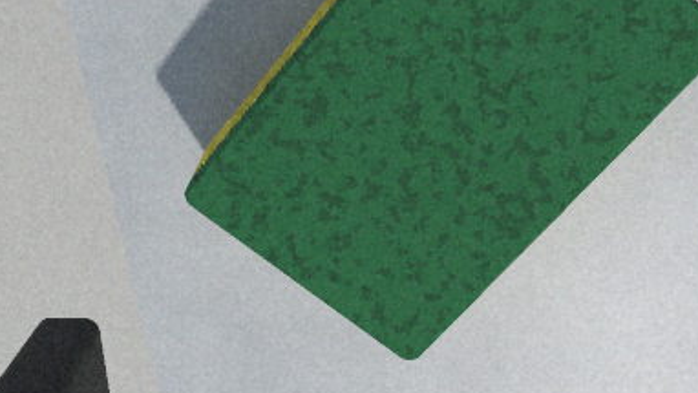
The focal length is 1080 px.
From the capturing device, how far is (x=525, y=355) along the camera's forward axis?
11.74 inches

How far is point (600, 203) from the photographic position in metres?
0.279

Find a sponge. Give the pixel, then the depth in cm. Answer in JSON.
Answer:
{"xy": [450, 108], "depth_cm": 24.1}

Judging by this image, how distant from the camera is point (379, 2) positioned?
0.762 ft

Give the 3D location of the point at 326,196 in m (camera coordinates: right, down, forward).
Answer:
(-0.005, 0.000, 0.250)

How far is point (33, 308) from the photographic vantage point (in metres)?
0.302

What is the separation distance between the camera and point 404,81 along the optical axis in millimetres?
239

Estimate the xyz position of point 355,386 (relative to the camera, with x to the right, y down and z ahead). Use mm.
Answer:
(2, 54, 305)

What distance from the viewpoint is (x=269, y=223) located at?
254 mm

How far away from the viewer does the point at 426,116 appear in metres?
0.242

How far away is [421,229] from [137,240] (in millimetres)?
83

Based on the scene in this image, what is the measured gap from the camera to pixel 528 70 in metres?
0.236
